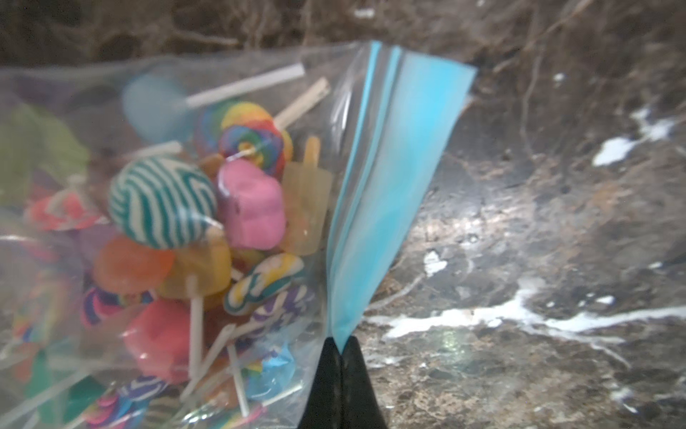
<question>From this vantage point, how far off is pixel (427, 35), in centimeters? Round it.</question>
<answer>6 centimeters</answer>
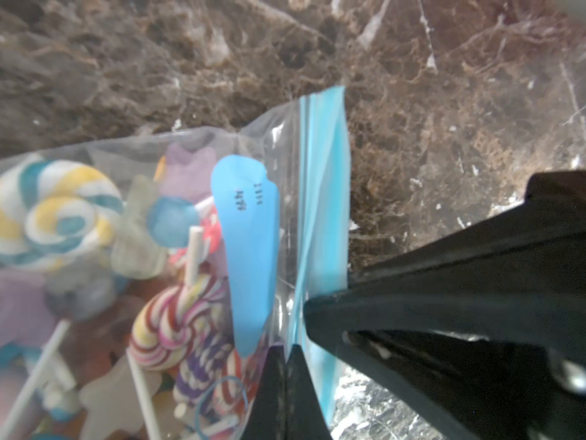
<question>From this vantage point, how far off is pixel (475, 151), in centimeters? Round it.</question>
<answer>13 centimeters</answer>
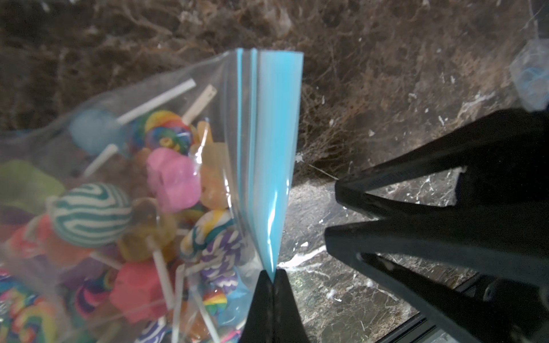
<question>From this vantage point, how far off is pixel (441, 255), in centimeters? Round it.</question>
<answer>6 centimeters</answer>
